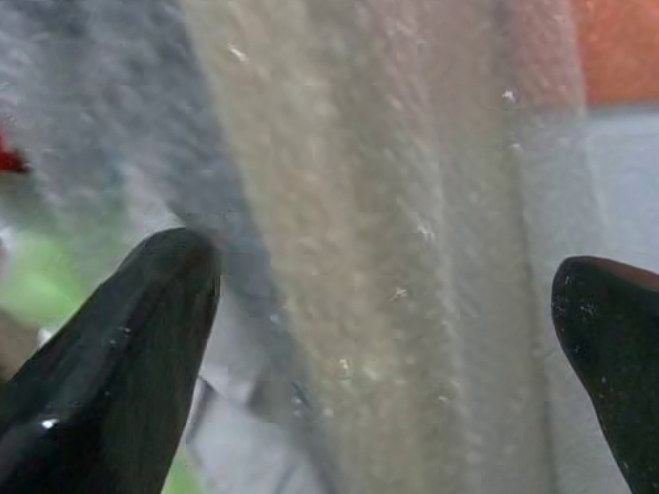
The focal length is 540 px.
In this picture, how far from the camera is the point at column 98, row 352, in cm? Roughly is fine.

I'd say 6 centimetres.

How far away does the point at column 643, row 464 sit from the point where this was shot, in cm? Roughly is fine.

Close to 7 centimetres.

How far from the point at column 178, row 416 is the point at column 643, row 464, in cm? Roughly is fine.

It's about 7 centimetres.

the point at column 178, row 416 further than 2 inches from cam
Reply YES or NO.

YES

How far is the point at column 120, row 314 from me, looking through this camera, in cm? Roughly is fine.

7 centimetres from the camera.

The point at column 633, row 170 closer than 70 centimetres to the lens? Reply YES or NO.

YES

